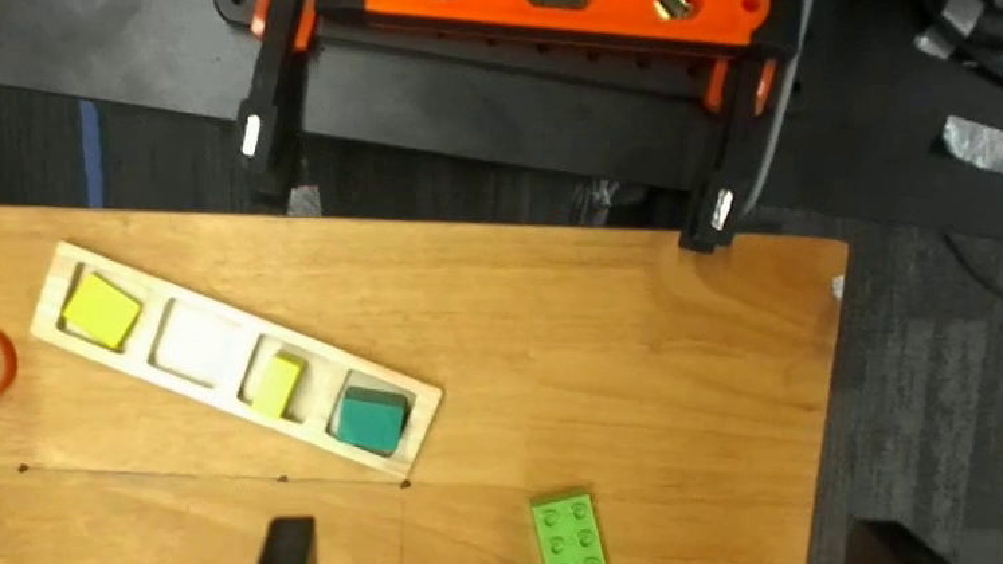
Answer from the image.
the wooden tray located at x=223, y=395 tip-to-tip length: 21.6 centimetres
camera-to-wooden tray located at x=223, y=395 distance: 52.9 centimetres
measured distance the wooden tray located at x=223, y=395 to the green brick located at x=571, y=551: 20.6 centimetres
